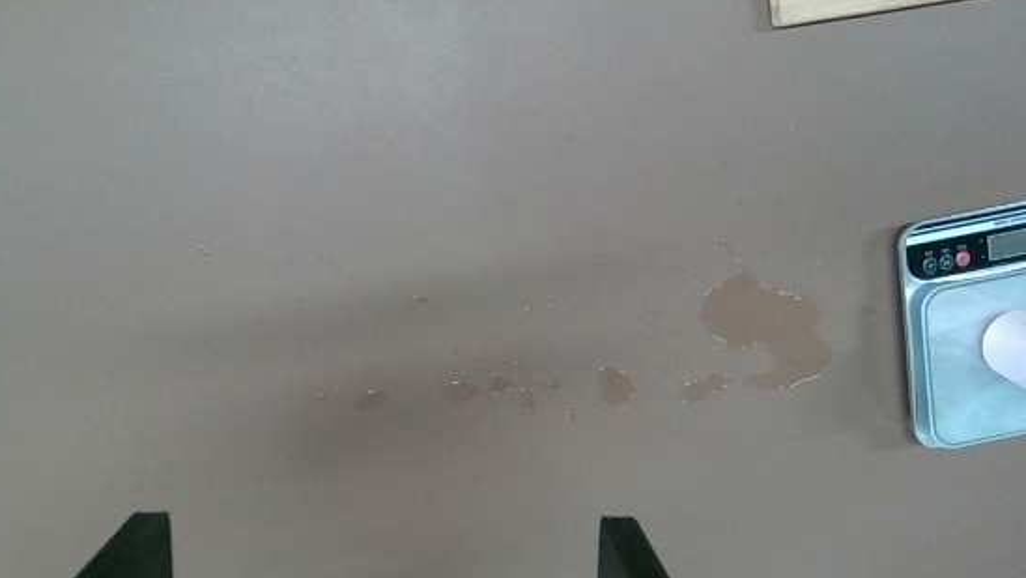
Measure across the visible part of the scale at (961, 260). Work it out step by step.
Physical span ≈ 19.8 cm
Edges: (962, 216), (962, 446)
Apparent span = 446 - 216 = 230 px
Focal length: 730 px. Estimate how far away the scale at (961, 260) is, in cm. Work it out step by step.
Distance from the camera = focal length × physical span / apparent span = 730 × 19.8 / 230 = 62.8 cm
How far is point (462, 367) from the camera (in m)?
0.615
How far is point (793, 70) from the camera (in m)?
0.592
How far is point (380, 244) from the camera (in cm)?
59.4
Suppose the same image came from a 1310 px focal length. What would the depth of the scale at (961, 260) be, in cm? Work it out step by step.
Distance from the camera = focal length × physical span / apparent span = 1310 × 19.8 / 230 = 112.8 cm
